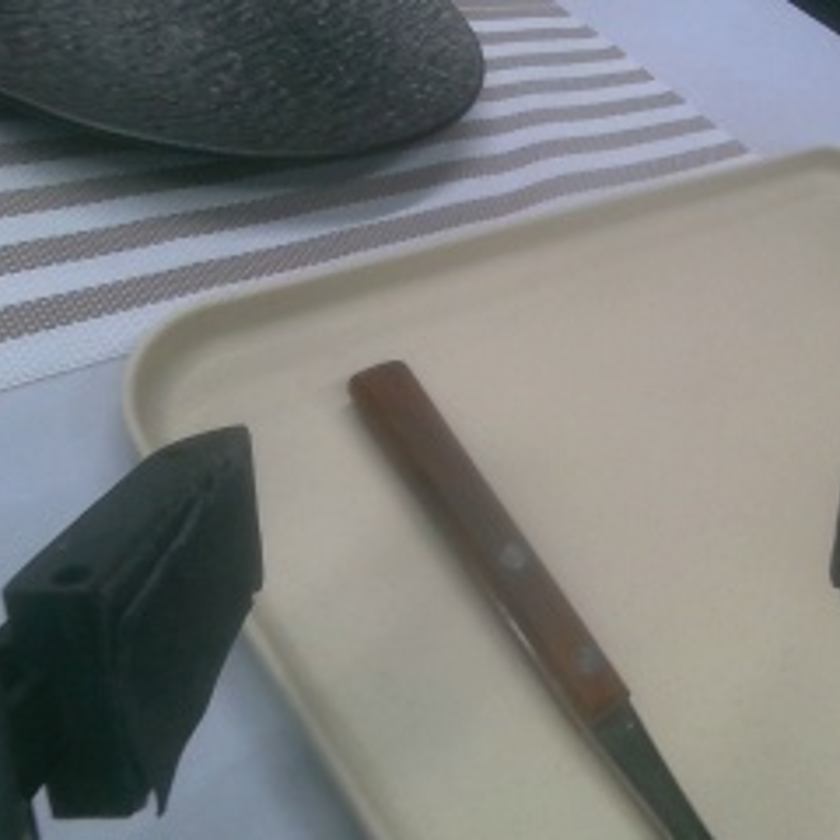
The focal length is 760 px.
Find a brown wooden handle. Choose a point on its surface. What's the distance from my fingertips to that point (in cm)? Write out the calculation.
Where the fingertips would meet: pixel (537, 471), depth ≈ 11.4 cm
Brown wooden handle: pixel (474, 533), depth ≈ 17.6 cm
Ahead = object depth − fingertip depth = 17.6 − 11.4 = 6.2 cm
Right of the fingertips ≈ -0.9 cm
Down from the fingertips ≈ 1.9 cm
Total distance = √(ahead² + right² + down²) = √(6.2² + (-0.9)² + 1.9²) = 6.5 cm
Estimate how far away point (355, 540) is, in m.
0.174
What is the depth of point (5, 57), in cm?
22.9
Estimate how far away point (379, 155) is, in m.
0.280
